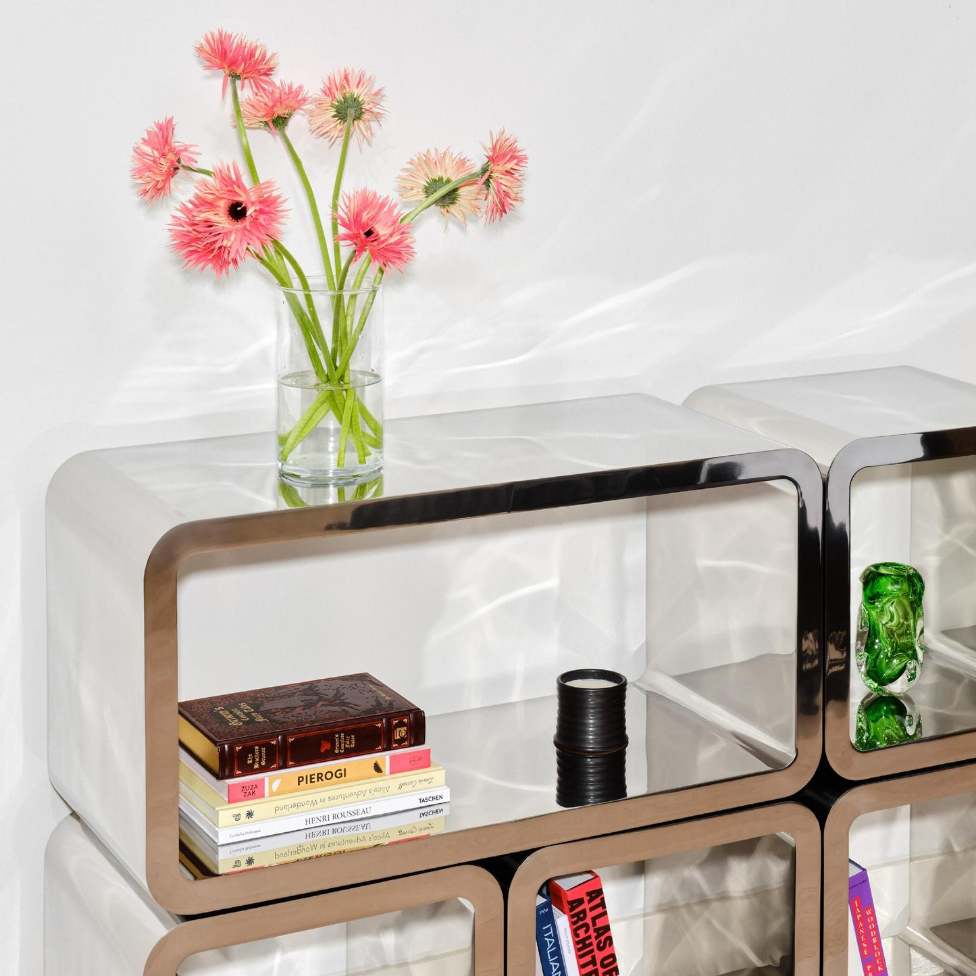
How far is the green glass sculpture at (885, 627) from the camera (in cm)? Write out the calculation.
Opposite edges: (890, 561), (888, 694)
True span ≈ 15.9 cm
Span in the image = √((890 − 888)² + (694 − 561)²) = 133 px
Focal length ≈ 3600 px
Distance from the camera = focal length × true span ÷ span in the image = 3600 × 15.9 ÷ 133 = 430.4 cm
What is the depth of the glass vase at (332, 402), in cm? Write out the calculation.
Opposite edges: (320, 279), (320, 487)
True span ≈ 22.7 cm
Span in the image = 487 − 279 = 208 px
Distance from the camera = focal length × true span ÷ span in the image = 3600 × 22.7 ÷ 208 = 392.9 cm
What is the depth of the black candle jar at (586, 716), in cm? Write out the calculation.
Opposite edges: (590, 668), (591, 754)
True span ≈ 9.8 cm
Span in the image = √((591 − 590)² + (754 − 668)²) = 86 px
Distance from the camera = focal length × true span ÷ span in the image = 3600 × 9.8 ÷ 86 = 410.2 cm
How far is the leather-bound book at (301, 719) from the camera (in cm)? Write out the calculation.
Opposite edges: (180, 746), (417, 707)
True span ≈ 26.3 cm
Span in the image = √((417 − 180)² + (746 − 707)²) = 240 px
Distance from the camera = focal length × true span ÷ span in the image = 3600 × 26.3 ÷ 240 = 394.5 cm
